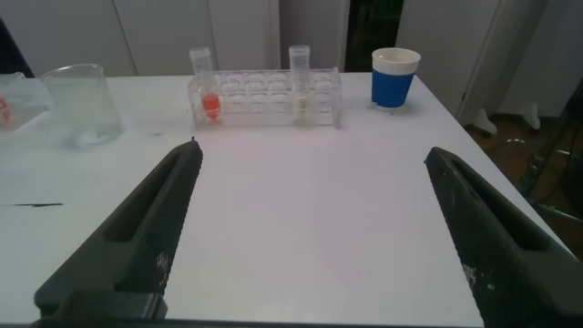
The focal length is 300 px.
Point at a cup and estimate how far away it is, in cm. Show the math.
Location: (395, 60)
Endpoints: (396, 47), (396, 107)
Span in the image = 107 − 47 = 60 px
Actual span ≈ 10.5 cm
Distance = focal length × actual span ÷ span in the image = 300 × 10.5 ÷ 60 = 52.5 cm
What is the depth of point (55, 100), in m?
0.420
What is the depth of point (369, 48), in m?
2.748
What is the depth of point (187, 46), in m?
1.350
